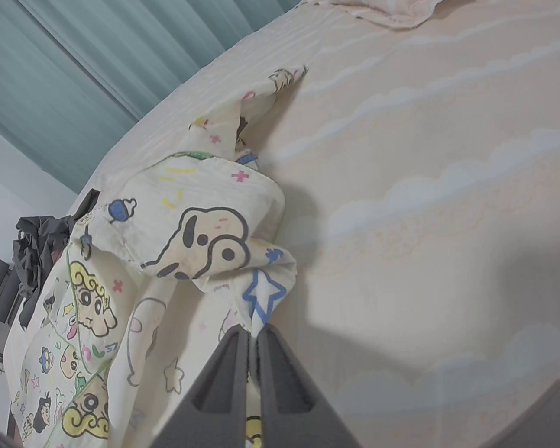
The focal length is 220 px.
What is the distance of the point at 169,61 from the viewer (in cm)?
109.7

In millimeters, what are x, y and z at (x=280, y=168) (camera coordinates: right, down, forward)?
(1, -40, 158)

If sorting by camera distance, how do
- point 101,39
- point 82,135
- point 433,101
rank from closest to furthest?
1. point 433,101
2. point 101,39
3. point 82,135

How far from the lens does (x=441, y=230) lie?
0.083 m

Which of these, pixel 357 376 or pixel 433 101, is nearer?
pixel 357 376

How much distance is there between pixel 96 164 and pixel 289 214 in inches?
98.99

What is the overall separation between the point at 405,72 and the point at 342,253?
6.09 inches

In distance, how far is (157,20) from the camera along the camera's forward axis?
2.869 feet

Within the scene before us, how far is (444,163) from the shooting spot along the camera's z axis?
0.097 meters

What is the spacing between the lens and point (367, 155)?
4.92 inches

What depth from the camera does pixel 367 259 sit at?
94 mm

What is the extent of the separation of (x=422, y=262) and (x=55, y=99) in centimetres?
237.5

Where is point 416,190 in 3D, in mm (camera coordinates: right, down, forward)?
(65, -15, 99)

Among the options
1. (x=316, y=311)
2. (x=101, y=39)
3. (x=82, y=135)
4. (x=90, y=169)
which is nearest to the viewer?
(x=316, y=311)

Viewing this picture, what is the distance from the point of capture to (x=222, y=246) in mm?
83

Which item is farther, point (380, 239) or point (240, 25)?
point (240, 25)

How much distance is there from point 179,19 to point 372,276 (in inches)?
61.50

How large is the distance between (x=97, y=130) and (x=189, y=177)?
2.168 metres

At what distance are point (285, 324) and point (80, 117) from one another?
225.5 cm

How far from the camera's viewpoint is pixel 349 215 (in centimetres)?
11.1

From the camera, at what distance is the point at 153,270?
83 millimetres

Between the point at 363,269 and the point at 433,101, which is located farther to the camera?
the point at 433,101

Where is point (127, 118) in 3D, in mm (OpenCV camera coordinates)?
(-1173, -823, 1380)
